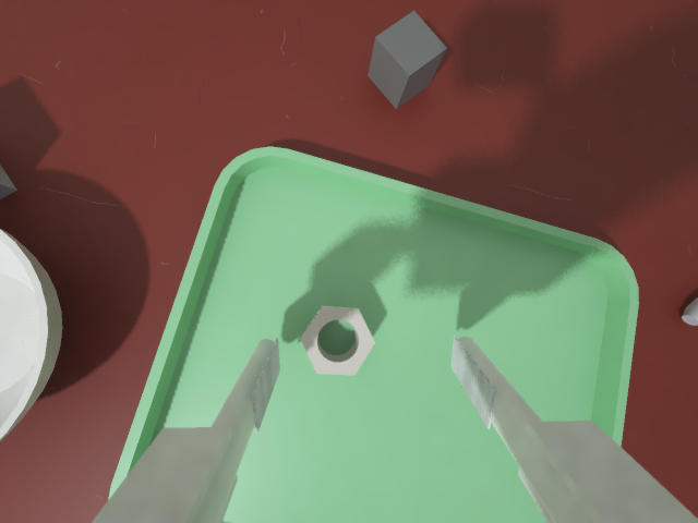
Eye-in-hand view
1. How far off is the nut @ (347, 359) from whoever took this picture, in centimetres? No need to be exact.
Approx. 14 cm.
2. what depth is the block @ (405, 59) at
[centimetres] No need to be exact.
Approx. 16 cm.
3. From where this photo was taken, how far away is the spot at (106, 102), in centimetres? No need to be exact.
Approx. 17 cm.
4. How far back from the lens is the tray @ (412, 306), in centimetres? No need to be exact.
Approx. 17 cm.
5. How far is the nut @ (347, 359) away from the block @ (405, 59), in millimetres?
Approx. 160 mm.
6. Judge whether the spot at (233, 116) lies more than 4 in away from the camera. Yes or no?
Yes.
